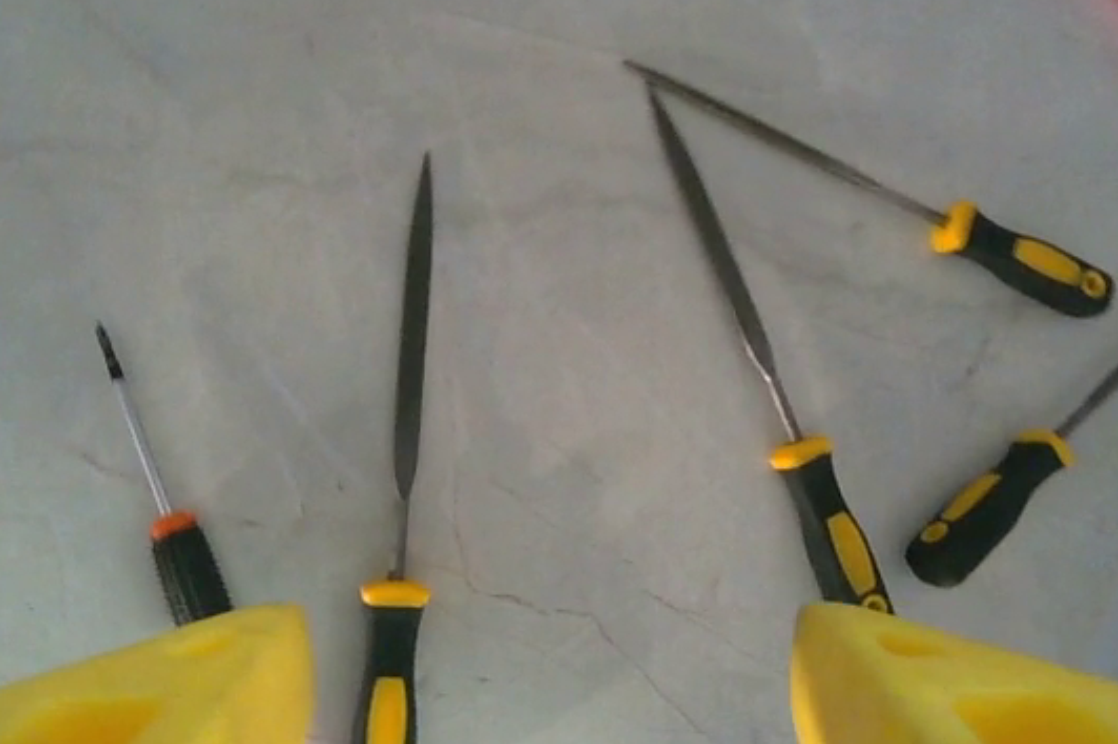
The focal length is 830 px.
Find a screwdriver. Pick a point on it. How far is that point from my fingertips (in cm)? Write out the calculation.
Where the fingertips would meet: pixel (551, 651), depth ≈ 9.3 cm
Screwdriver: pixel (1034, 267), depth ≈ 25.3 cm
Forward = object depth - fingertip depth = 25.3 - 9.3 = 16.0 cm
Right of the fingertips ≈ 15.1 cm
Down from the fingertips ≈ -5.7 cm
Total distance = √(forward² + right² + down²) = √(16.0² + 15.1² + (-5.7)²) = 22.7 cm
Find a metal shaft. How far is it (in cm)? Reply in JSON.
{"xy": [736, 116], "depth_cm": 25.0}
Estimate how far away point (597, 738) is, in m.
0.22
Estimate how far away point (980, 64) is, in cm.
27.4
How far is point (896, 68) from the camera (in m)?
0.27
